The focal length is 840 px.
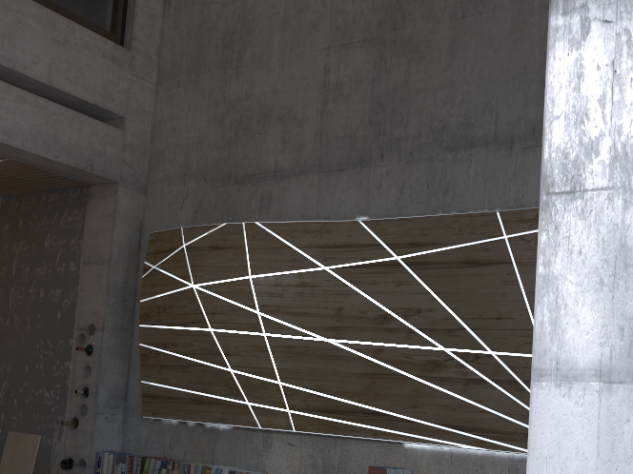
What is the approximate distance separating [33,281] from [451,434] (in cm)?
415

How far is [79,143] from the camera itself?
6747 millimetres

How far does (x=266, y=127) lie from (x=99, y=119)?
158 centimetres

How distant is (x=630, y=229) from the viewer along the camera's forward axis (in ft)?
5.02

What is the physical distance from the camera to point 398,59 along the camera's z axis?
20.0ft

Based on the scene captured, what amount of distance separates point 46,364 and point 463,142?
13.2ft

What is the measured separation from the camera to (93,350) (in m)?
6.82

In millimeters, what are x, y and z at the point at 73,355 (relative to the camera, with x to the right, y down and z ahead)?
(-2041, 997, 6950)

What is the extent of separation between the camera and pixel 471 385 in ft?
17.1

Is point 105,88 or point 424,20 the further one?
point 105,88

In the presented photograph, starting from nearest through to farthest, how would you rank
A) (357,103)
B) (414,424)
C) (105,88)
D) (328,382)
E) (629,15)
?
(629,15) < (414,424) < (328,382) < (357,103) < (105,88)

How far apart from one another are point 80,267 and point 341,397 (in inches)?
109

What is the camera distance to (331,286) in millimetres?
5871

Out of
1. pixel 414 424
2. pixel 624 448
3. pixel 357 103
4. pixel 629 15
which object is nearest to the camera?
pixel 624 448

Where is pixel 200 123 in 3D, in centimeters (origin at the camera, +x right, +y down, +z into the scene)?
(-96, -94, 709)

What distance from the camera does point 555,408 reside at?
1.54m

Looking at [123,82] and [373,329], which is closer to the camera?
[373,329]

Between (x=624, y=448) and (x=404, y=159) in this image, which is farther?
(x=404, y=159)

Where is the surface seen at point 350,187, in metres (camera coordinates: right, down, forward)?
(0.24, -0.35, 6.09)

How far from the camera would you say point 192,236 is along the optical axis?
6.49m

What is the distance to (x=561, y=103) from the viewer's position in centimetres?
166

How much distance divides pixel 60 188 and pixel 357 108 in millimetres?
2907

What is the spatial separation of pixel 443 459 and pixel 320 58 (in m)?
3.13
